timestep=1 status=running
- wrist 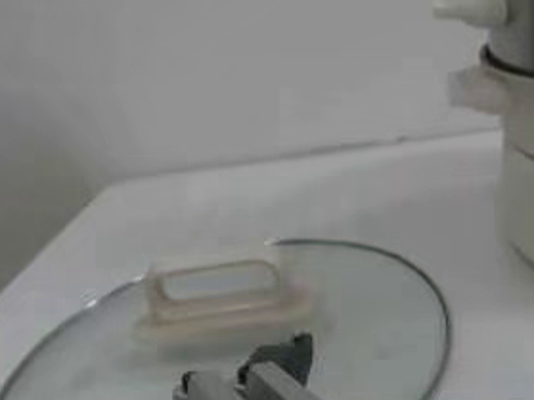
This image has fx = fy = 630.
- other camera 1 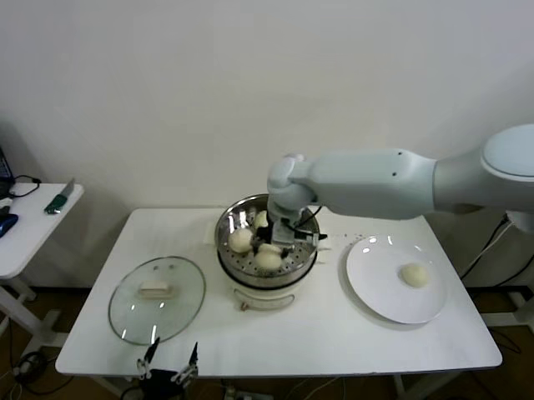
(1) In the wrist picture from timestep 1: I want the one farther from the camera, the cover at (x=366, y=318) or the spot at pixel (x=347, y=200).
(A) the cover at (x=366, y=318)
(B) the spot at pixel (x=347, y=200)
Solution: (B)
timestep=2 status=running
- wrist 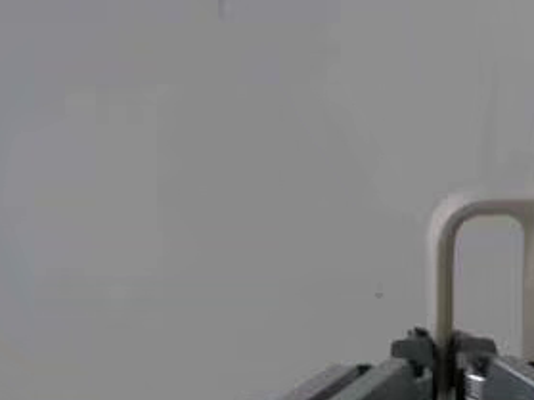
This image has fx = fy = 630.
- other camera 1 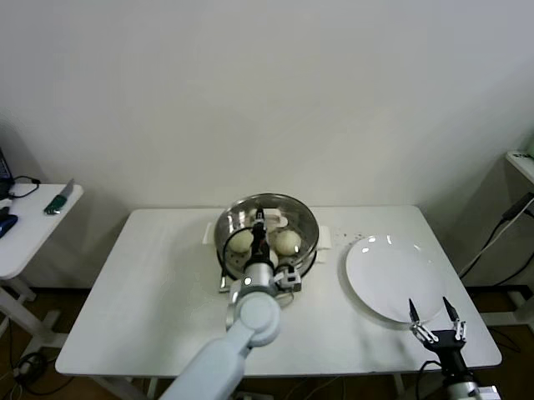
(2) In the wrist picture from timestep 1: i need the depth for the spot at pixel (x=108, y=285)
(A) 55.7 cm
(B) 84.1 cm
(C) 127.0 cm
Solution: (A)
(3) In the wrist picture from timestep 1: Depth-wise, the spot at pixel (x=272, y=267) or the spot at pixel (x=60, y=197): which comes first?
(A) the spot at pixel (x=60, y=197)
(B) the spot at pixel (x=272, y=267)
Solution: (B)
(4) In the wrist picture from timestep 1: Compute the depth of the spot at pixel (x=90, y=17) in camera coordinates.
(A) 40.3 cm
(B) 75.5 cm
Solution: (B)
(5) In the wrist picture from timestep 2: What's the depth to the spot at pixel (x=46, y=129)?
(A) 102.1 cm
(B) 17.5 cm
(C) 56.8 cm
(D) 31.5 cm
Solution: (C)
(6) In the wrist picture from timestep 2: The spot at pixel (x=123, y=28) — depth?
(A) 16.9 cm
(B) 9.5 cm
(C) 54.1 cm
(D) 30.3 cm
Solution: (C)
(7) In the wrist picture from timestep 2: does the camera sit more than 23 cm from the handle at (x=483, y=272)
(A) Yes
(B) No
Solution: (A)
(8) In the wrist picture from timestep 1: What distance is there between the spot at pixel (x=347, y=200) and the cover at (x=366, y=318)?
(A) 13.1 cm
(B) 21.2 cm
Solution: (B)
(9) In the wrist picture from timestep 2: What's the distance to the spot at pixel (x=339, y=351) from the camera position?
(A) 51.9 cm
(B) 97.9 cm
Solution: (A)
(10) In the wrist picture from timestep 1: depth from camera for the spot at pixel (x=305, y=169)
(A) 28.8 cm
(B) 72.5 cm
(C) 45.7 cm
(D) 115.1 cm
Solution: (B)
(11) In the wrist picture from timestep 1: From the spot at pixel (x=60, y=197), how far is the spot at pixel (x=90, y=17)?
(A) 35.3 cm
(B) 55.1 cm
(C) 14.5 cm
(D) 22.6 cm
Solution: (D)
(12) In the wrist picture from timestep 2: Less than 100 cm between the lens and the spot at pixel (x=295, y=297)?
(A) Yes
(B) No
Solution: (A)
